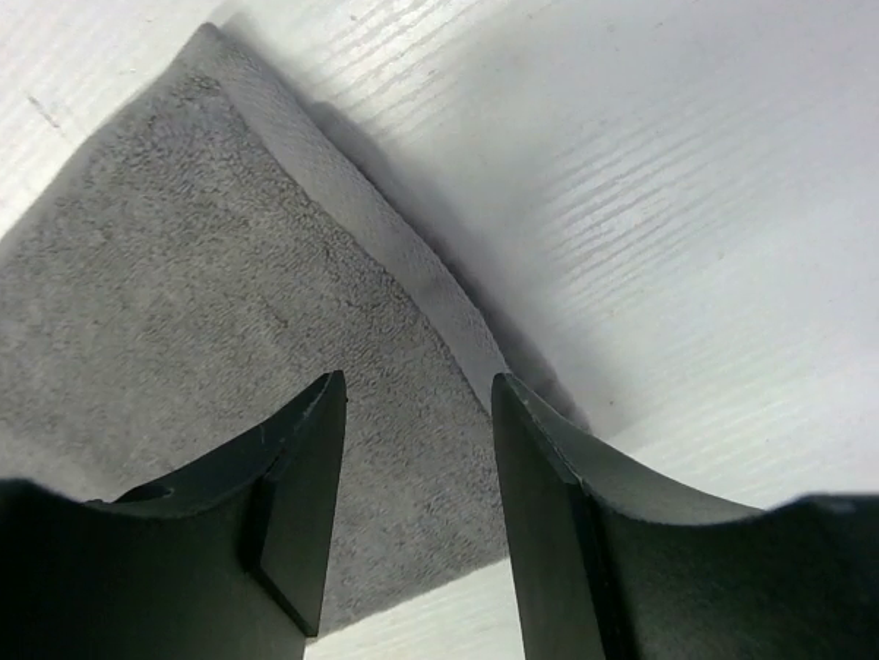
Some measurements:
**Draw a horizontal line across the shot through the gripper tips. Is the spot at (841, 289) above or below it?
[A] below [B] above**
[B] above

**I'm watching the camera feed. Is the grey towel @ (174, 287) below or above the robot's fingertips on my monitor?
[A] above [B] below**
[A] above

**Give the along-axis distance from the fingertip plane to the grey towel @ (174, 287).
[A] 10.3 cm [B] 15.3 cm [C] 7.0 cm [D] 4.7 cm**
[D] 4.7 cm

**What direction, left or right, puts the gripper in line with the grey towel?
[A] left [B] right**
[A] left

